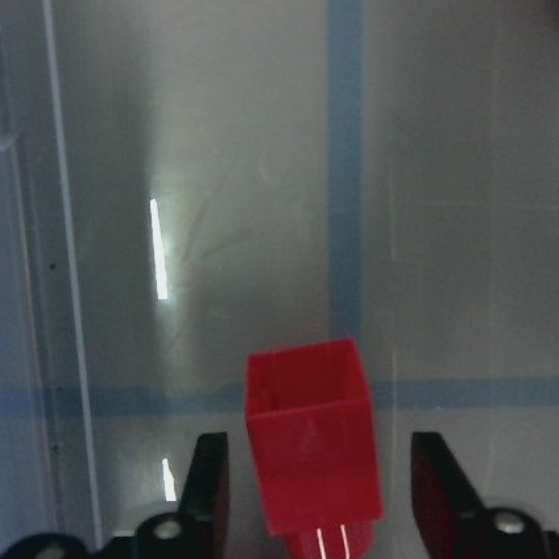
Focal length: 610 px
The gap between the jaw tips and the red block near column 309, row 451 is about 0.01 m.
